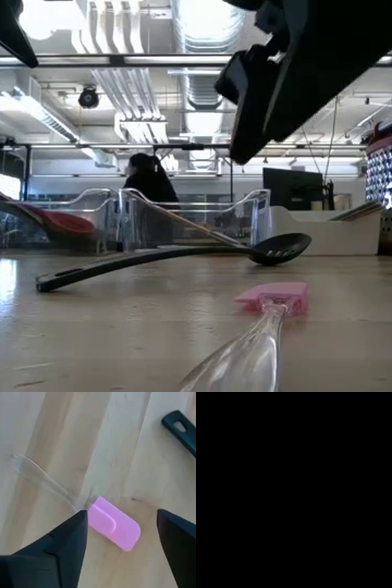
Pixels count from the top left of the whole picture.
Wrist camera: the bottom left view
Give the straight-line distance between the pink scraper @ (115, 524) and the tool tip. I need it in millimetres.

77

